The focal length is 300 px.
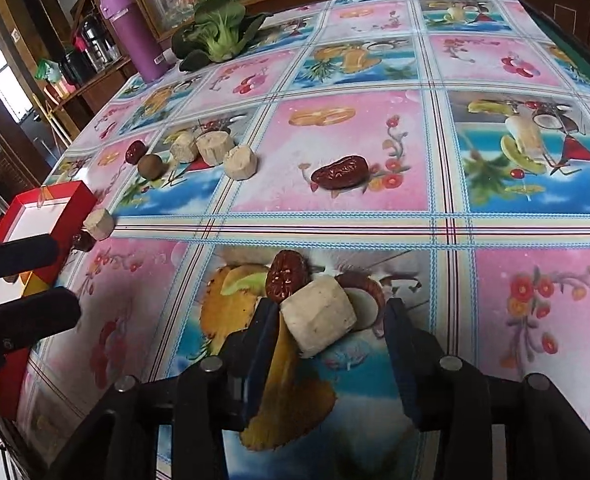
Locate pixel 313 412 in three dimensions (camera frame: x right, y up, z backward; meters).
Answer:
(0.006, -0.070, -0.110)

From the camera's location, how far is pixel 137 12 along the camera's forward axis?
398 mm

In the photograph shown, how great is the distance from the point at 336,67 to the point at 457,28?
185 millimetres

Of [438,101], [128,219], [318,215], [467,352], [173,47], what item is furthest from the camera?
[173,47]

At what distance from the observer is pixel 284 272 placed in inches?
5.46

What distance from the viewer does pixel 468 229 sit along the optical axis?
0.13 metres

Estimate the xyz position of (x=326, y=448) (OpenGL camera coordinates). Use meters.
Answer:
(0.010, -0.082, -0.099)

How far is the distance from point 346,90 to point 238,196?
134mm

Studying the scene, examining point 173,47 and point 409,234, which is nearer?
point 409,234

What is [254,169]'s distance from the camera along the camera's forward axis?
8.04 inches

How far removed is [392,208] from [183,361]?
5.38 inches

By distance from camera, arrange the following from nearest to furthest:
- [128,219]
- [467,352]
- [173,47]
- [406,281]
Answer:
[467,352] < [406,281] < [128,219] < [173,47]

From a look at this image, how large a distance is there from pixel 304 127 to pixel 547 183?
0.17 m

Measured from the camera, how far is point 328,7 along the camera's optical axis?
40.3cm

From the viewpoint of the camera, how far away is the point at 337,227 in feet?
0.52

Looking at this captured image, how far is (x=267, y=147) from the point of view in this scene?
22.1cm

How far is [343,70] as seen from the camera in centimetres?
26.2

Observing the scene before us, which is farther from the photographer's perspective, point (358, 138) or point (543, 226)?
point (358, 138)

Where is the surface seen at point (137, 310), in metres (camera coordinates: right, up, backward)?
(-0.100, -0.045, -0.171)

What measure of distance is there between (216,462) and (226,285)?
115mm

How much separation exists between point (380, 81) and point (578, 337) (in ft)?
0.79

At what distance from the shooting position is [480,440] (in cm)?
4.5

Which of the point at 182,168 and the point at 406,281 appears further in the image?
the point at 182,168
